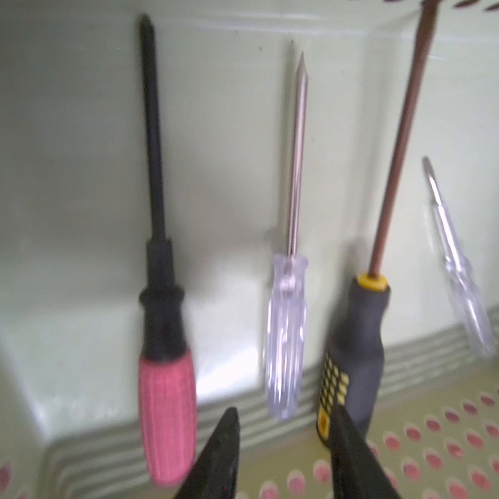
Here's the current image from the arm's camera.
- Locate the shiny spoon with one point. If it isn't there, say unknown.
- unknown
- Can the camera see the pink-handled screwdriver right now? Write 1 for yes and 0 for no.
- 1
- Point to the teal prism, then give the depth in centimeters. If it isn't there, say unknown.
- unknown
